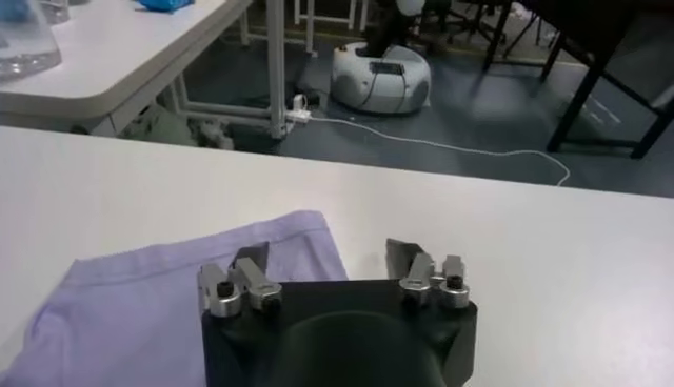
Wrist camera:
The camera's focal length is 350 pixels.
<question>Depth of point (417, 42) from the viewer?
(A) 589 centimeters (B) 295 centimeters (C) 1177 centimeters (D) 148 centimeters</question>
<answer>B</answer>
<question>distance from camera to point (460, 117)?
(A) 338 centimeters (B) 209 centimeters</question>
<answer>B</answer>
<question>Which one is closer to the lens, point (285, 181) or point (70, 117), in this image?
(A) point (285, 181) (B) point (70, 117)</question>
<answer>A</answer>
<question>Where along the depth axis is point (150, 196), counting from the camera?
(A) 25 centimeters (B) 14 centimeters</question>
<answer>A</answer>
